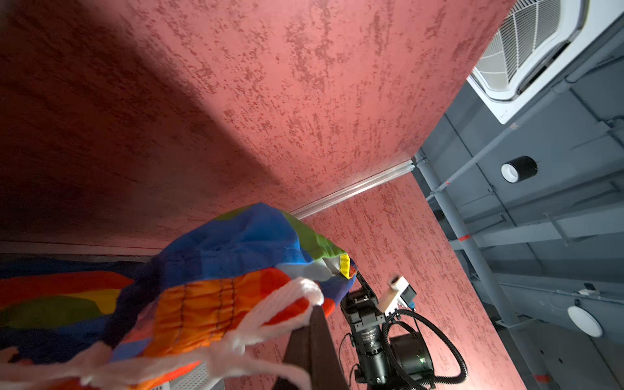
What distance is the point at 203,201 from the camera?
0.542m

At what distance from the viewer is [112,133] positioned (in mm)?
282

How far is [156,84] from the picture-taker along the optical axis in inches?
9.71

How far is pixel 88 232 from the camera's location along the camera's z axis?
1.579 ft

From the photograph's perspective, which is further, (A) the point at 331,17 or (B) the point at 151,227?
(B) the point at 151,227

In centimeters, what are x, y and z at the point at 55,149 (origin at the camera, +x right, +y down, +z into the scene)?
(-31.9, -5.2, 27.5)

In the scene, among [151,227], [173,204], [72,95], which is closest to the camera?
[72,95]

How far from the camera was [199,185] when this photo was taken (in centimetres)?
46.6

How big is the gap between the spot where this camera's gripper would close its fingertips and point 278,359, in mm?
906

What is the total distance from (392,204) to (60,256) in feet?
3.161

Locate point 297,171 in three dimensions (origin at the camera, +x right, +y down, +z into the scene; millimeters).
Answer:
(-32, -54, 566)

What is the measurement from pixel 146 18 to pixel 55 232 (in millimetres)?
489

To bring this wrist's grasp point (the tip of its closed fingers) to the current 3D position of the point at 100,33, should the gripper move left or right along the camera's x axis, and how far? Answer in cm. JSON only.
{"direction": "left", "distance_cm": 18.1}

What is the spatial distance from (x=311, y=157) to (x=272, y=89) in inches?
9.12

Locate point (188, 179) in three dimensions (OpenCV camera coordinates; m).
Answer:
(-0.240, -0.025, 0.435)

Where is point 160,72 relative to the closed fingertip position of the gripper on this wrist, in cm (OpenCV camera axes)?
(-16.0, -17.3, 14.2)

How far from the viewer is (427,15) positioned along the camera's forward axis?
0.939ft

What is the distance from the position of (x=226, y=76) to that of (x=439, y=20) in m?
0.296

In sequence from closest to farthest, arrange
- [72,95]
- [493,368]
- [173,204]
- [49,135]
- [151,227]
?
1. [72,95]
2. [49,135]
3. [173,204]
4. [151,227]
5. [493,368]

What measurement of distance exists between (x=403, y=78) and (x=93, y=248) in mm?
776

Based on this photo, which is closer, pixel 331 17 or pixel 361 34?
pixel 331 17

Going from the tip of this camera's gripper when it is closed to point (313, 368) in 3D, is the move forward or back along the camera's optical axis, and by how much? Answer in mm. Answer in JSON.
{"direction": "back", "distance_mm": 31}

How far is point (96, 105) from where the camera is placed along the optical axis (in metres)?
0.244

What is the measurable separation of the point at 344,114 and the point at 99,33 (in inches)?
13.29

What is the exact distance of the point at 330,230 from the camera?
0.900 m

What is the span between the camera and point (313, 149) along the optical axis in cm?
49.7

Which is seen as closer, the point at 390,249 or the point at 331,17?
the point at 331,17
